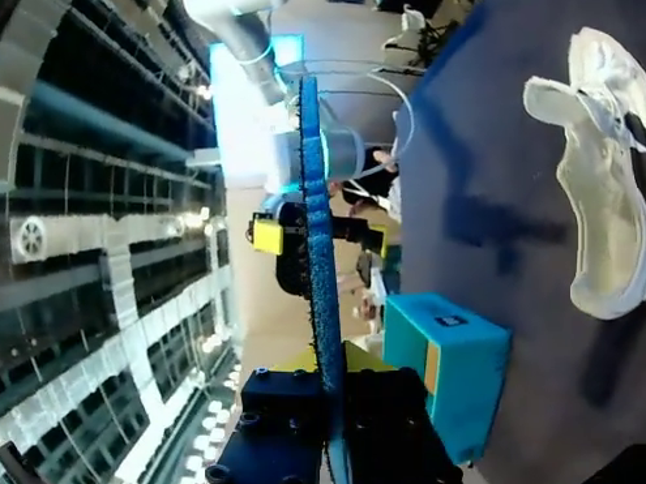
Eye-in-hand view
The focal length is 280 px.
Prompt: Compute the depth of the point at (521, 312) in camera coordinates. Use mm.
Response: 343 mm

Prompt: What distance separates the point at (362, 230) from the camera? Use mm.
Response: 287 mm

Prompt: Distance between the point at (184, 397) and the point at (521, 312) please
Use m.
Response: 6.478 m

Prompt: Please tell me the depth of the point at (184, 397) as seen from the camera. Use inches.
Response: 188.9 in

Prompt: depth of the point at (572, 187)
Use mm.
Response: 155 mm

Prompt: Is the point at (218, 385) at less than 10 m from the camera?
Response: yep

